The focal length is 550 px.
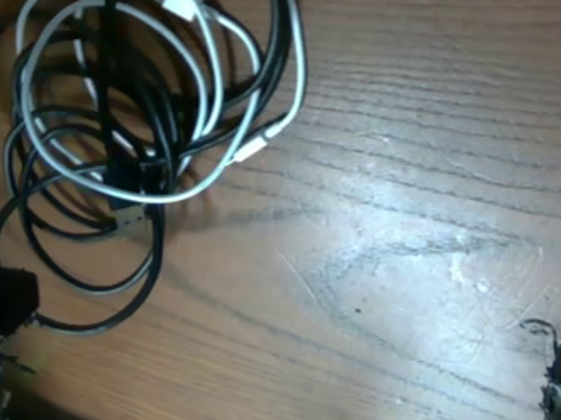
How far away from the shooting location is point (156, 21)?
0.226m

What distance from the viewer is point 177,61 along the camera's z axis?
240 mm

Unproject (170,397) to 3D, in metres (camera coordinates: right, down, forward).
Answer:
(-0.068, 0.114, 0.335)

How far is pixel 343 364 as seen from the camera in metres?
0.274

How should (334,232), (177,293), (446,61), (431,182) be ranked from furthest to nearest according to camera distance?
(177,293), (334,232), (431,182), (446,61)

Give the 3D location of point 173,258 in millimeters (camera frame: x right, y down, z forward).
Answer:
(-56, 25, 288)

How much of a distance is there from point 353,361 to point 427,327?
4.4 centimetres

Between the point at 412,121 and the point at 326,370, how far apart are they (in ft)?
0.445

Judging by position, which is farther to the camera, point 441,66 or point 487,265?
point 487,265

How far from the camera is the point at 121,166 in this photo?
0.240 meters

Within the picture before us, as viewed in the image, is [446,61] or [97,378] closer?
[446,61]

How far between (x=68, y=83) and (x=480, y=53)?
0.190m

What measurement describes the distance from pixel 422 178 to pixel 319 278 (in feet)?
0.230

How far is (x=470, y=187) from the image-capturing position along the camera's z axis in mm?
216

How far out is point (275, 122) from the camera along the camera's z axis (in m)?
0.233

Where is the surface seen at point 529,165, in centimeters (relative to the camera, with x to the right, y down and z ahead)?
(9.1, -1.7, 20.4)

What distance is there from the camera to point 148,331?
31.8 cm

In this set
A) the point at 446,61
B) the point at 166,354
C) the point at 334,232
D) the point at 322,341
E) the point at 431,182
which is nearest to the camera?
the point at 446,61

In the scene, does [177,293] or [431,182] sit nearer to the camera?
[431,182]

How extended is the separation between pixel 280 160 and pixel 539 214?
0.345 ft

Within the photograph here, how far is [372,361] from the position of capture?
0.267m

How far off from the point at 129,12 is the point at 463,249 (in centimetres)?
17.0

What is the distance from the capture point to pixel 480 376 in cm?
24.8
